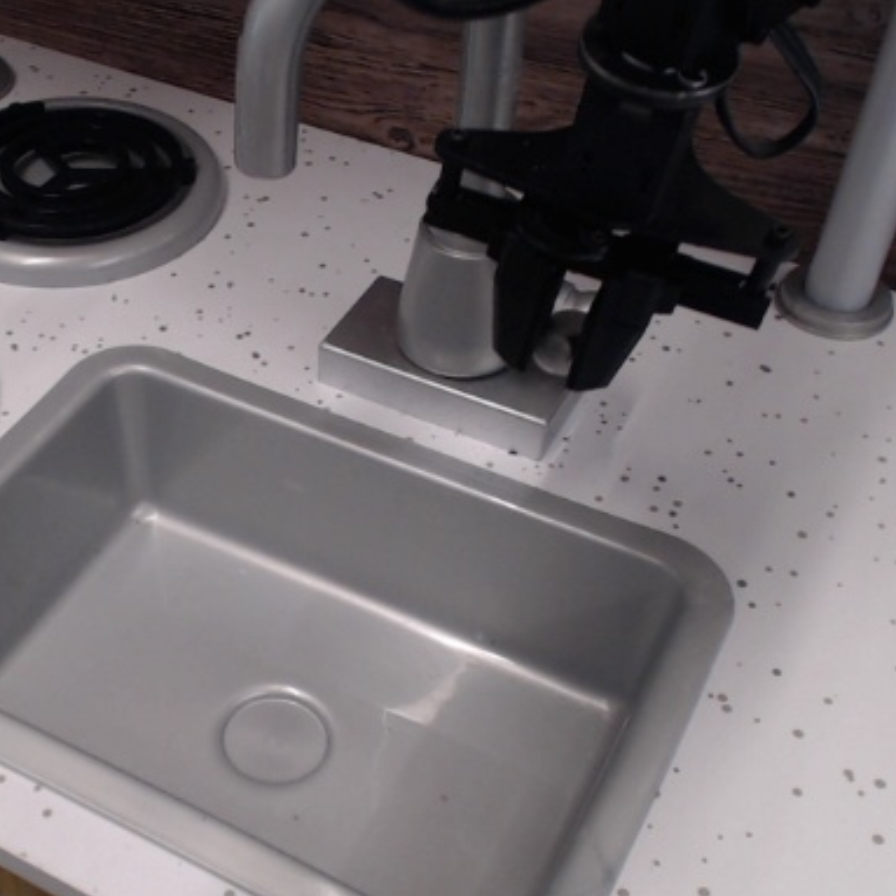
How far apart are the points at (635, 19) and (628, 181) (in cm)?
4.4
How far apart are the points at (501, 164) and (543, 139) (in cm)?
1.9
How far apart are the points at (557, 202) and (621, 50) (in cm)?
4.7
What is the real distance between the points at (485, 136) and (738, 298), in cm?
8.4
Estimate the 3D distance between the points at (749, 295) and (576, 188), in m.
0.058
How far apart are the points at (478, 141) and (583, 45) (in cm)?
5.2
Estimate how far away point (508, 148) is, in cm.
40.2
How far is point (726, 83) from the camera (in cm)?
35.2
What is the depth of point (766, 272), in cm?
38.7
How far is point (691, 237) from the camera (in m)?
0.382
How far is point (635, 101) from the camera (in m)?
0.360
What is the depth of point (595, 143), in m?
0.373
